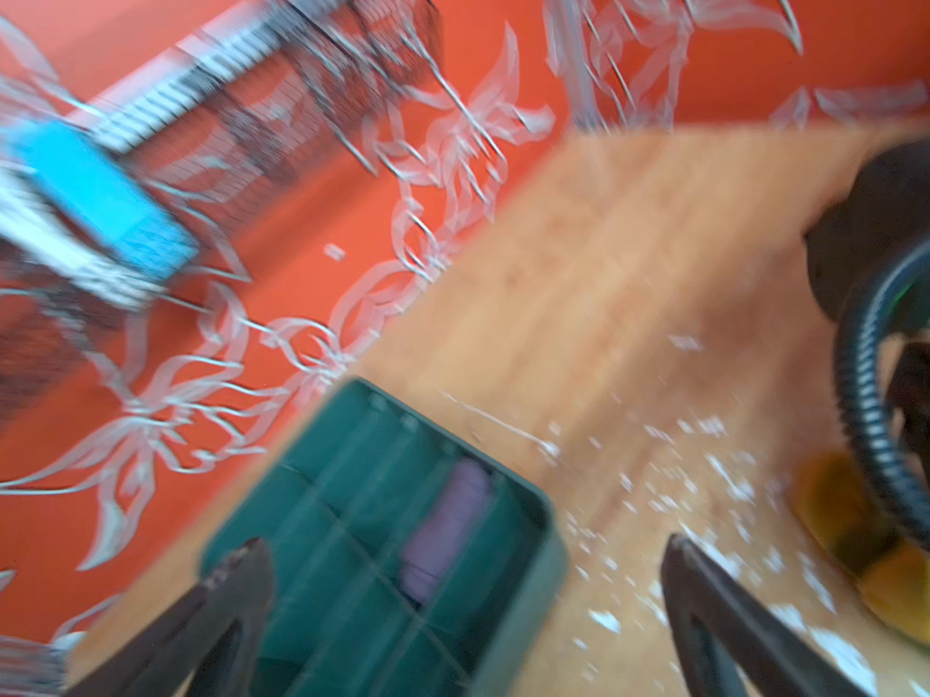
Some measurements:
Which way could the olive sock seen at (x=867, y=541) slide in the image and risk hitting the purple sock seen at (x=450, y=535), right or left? left
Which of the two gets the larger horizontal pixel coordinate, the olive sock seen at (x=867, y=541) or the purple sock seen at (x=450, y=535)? the olive sock
